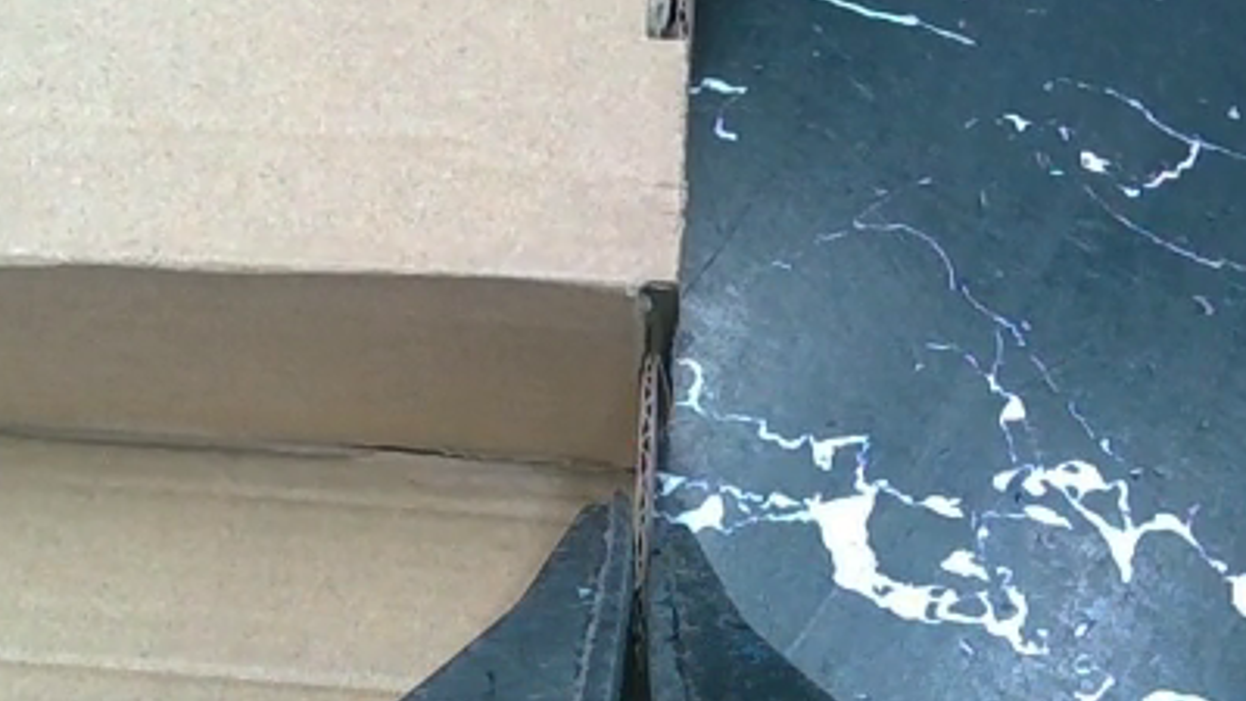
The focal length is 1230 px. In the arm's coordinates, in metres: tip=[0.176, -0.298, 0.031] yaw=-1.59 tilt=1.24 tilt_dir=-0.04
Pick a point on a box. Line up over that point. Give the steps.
Box: at (182, 110)
Where the gripper would land: (634, 586)
Error right in the image ≈ -0.051 m
Error up in the image ≈ 0.041 m
Image right, in the arm's axes = (cos(yaw), sin(yaw)) = (cos(-1.59), sin(-1.59)) = (-0.019, -1.000)
Image up, in the arm's axes = (-sin(yaw), cos(yaw)) = (1.000, -0.019)
Move = error right × image right + error up × image up = -0.051 × (-0.019, -1.000) + 0.041 × (1.000, -0.019) = (0.042, 0.050) m
New position = tip + move = (0.176, -0.298) + (0.042, 0.050) = (0.218, -0.248) m
Distance to move = √(0.042² + 0.050²) = 0.065 m
Lined up already (within 0.02 m)? 0.065 ≥ 0.02, so no
